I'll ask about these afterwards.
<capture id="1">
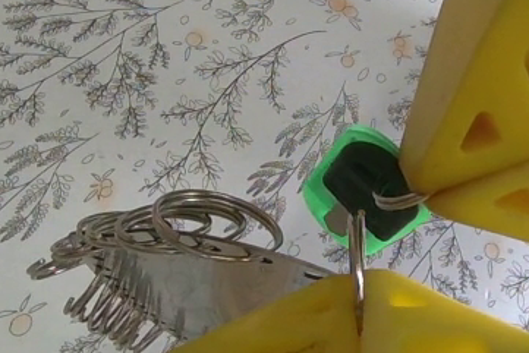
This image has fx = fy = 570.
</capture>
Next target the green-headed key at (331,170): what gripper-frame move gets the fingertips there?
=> 0.2 inches to the left, 0.6 inches up and 0.6 inches forward.
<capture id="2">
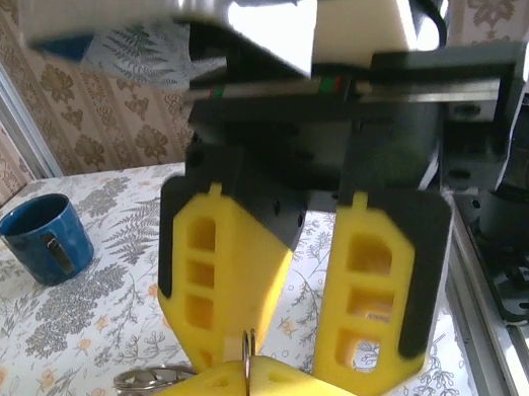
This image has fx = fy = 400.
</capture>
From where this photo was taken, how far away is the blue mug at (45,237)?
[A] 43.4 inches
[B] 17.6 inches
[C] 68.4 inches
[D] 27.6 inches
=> [B] 17.6 inches
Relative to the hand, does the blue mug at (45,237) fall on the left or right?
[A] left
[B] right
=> [A] left
